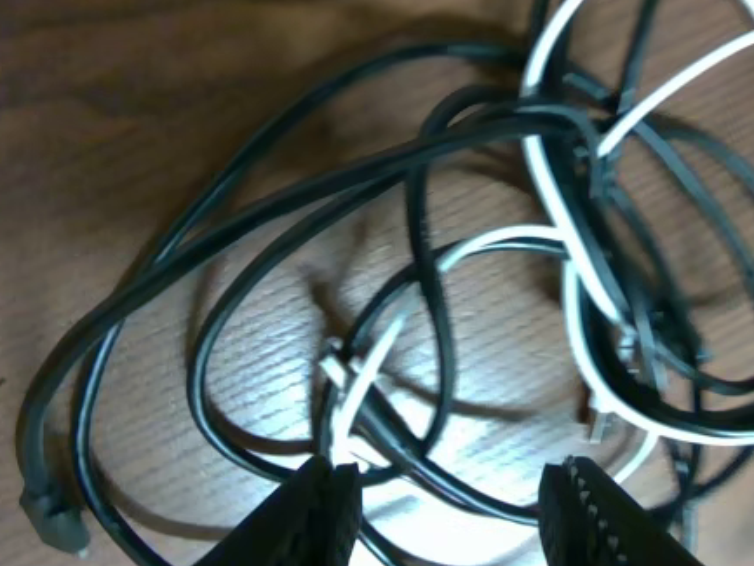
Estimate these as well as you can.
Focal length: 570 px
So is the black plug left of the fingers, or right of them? left
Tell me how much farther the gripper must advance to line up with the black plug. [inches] 1.4 inches
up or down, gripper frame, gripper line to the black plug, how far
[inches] down by 1.8 inches
